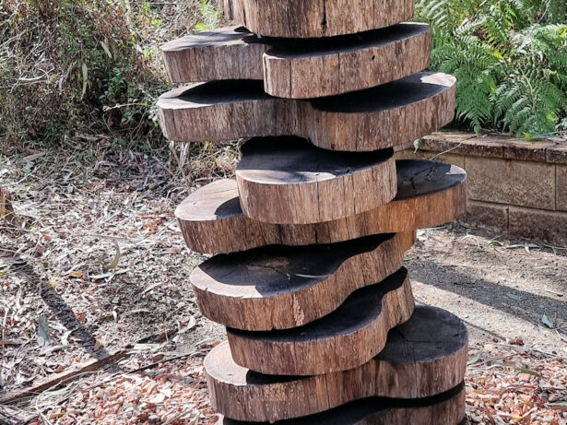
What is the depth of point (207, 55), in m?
2.57
